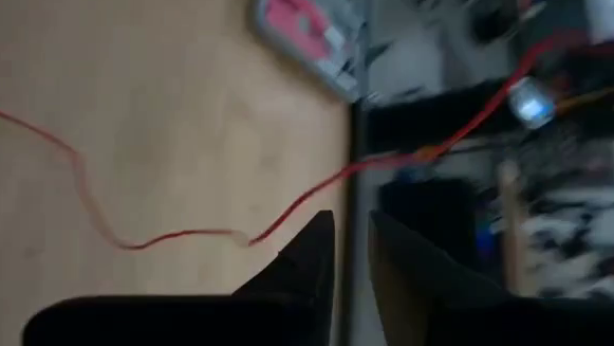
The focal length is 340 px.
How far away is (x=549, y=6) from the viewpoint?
162.67 inches

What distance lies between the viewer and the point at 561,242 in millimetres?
2611

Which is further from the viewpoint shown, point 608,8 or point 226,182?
point 608,8

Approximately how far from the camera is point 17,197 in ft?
0.662

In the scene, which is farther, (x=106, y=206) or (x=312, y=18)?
(x=312, y=18)

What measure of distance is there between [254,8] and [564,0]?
528.5cm

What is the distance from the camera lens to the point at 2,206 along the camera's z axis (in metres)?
0.196

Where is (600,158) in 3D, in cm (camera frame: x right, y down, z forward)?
(300.6, -15.0, 336.3)

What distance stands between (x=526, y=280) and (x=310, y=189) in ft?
7.081

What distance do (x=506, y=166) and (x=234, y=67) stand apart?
2.185 m

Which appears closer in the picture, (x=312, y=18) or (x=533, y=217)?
(x=312, y=18)

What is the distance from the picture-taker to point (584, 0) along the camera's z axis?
12.865 feet

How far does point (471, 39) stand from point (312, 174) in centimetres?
464.3

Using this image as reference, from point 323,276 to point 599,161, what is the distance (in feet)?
14.615

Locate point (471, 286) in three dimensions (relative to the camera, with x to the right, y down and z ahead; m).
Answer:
(0.030, 0.020, 0.061)

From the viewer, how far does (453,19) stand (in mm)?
3752

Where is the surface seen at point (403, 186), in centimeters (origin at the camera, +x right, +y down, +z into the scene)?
(60.6, 8.6, 214.0)

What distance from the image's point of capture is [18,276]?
0.199 m

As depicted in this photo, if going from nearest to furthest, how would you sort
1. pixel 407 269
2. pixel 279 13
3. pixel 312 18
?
1. pixel 407 269
2. pixel 279 13
3. pixel 312 18

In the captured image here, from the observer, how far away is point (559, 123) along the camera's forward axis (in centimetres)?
208.8

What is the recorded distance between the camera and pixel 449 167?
296.5 cm

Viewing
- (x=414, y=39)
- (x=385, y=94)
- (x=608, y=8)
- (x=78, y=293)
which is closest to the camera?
(x=78, y=293)

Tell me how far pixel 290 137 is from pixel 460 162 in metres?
2.939
